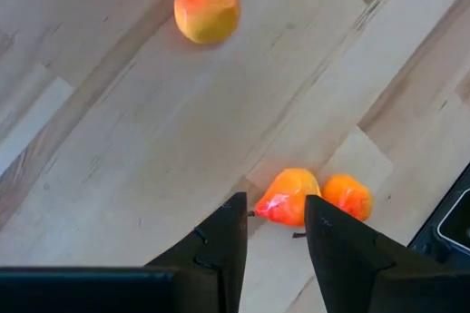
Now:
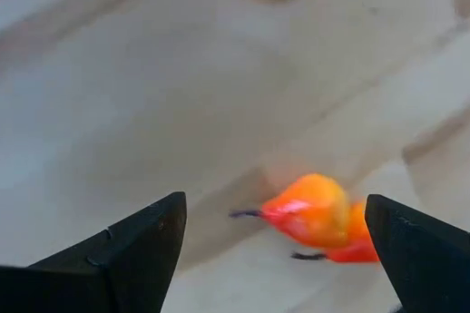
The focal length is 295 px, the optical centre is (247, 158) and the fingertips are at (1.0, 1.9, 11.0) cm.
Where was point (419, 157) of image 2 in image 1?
[375, 121]
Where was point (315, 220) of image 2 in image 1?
[295, 205]
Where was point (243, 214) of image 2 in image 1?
[247, 216]
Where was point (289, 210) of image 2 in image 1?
[274, 204]
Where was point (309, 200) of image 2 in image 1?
[286, 192]
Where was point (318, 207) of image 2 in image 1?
[294, 195]
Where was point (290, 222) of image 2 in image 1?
[278, 213]
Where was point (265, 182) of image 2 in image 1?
[253, 185]
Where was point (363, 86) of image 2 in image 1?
[305, 85]
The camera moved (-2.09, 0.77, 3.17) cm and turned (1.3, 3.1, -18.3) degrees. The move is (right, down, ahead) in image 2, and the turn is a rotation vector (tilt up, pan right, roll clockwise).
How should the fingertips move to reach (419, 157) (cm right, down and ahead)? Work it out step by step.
Match in image 1: (375, 121)
Lens distortion: small
Corrected for the turn = (375, 121) rotated by (-1.3, -3.1, 18.3) degrees = (361, 167)
Shift in x = 361 − 419 = -58 px
Pixels from centre = 361 − 247 = 114 px
Depth = (focal length × move right − pixels from centre × move ahead) / shift = (295 × (-2.09) − 114 × 3.17) / (-58) = (-616.55 − 361.38) / (-58) = -977.93 / (-58) = 16.9 cm
Right of the camera ≈ 10.0 cm
Down from the camera ≈ -0.1 cm
Offset = (right, down, depth) − fingertips = (10.0, -0.1, 16.9) − (1.0, 1.9, 11.0) = (9.0, -2.0, 5.9) cm
Is that point where the fingertips would close? no
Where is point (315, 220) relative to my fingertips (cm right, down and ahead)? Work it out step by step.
Match in image 1: (295, 205)
Lens distortion: small
Corrected for the turn = (295, 205) rotated by (-1.3, -3.1, 18.3) degrees = (261, 222)
Shift in x = 261 − 315 = -54 px
Pixels from centre = 261 − 247 = 14 px
Depth = (focal length × move right − pixels from centre × move ahead) / shift = (295 × (-2.09) − 14 × 3.17) / (-54) = (-616.55 − 44.38) / (-54) = -660.93 / (-54) = 12.2 cm
Right of the camera = (x − centre x) × depth / focal length = (315 − 247) × 12.2 / 295 = 2.8 cm
Down from the camera = (y − centre y) × depth / focal length = (220 − 158) × 12.2 / 295 = 2.6 cm
Offset = (right, down, depth) − fingertips = (2.8, 2.6, 12.2) − (1.0, 1.9, 11.0) = (1.8, 0.7, 1.2) cm
Is that point where the fingertips would close? maybe
